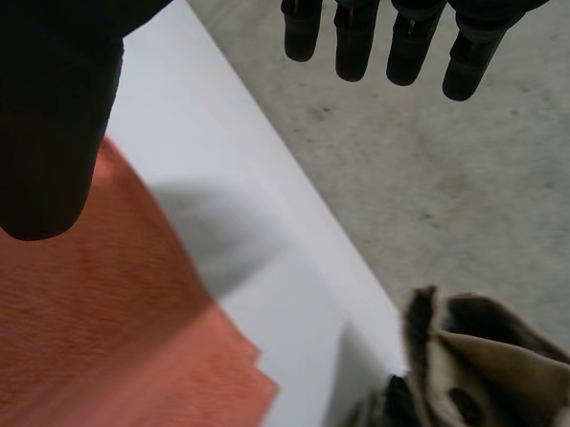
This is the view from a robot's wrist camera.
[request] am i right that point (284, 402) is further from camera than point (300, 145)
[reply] No
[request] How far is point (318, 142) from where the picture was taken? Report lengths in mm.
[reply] 542 mm
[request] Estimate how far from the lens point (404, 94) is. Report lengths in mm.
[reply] 492 mm
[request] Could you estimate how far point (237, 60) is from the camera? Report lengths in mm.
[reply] 560 mm
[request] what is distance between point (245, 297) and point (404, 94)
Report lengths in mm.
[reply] 368 mm
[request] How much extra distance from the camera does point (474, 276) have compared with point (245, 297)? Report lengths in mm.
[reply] 251 mm
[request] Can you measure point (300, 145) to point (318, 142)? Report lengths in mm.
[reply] 27 mm
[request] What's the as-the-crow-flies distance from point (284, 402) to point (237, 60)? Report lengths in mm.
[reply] 483 mm
